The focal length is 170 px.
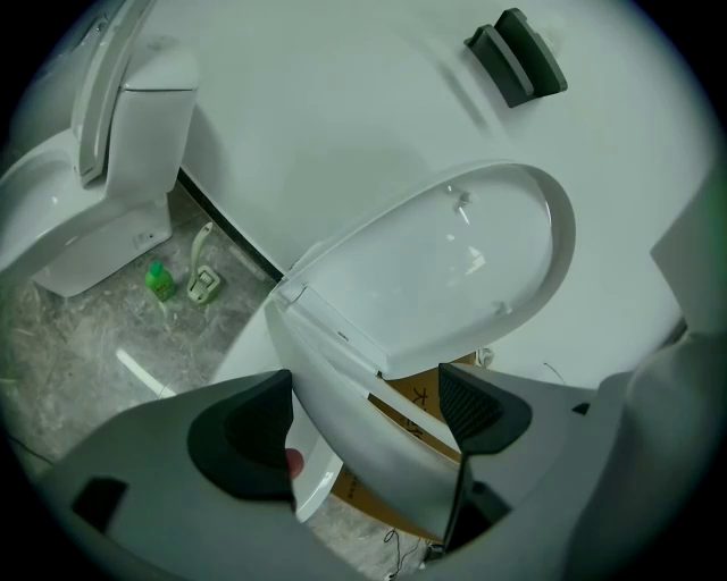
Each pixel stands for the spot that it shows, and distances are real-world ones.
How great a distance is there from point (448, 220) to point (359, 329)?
30.3 cm

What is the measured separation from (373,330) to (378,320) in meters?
0.041

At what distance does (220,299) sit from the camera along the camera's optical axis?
1.926 ft

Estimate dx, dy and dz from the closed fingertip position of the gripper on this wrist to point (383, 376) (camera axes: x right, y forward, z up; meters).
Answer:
(0.044, 0.352, -0.205)

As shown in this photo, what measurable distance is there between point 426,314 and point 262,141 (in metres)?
0.640

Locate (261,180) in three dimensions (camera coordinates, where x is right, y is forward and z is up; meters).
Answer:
(-0.333, 0.454, 0.342)

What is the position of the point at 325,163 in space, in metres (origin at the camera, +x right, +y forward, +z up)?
(-0.102, 0.382, 0.317)

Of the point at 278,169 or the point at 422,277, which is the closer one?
the point at 422,277

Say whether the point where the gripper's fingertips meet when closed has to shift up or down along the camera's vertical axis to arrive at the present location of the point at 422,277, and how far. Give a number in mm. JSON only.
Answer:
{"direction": "up", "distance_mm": 70}

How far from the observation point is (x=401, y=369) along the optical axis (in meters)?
0.440

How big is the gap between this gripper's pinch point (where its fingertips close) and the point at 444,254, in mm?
228

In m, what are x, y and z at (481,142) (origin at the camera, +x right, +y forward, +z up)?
(0.240, 0.252, 0.300)

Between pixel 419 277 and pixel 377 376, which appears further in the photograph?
pixel 377 376

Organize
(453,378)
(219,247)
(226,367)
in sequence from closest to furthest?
1. (453,378)
2. (226,367)
3. (219,247)

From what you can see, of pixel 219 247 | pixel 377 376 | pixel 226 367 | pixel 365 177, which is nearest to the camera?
pixel 226 367

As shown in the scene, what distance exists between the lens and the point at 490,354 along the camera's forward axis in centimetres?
67.4

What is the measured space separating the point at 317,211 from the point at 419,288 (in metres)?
0.378

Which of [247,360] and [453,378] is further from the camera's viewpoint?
[247,360]

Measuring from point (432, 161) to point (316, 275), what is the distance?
35.1 centimetres

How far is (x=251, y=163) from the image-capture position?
417 mm

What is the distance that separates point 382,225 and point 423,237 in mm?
67

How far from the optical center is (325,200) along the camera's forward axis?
17.84 inches

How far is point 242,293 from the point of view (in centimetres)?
66.2

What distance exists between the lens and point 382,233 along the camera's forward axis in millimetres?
260

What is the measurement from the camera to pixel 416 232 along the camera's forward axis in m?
0.253

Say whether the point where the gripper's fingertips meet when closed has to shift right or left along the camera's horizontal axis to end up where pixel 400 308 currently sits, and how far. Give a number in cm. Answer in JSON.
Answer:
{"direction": "right", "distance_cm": 6.5}

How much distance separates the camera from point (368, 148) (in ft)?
1.091
